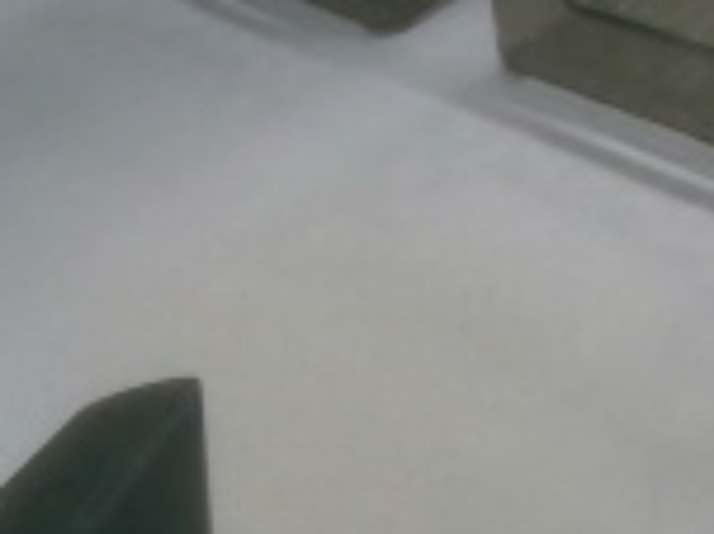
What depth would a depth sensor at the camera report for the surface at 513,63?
0.342 m.

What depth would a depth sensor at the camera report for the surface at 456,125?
0.329 m.

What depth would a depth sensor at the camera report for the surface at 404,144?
0.327 m.

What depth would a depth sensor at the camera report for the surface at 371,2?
0.379 m.

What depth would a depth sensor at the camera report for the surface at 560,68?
0.326 m.

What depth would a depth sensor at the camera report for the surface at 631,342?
0.243 m.

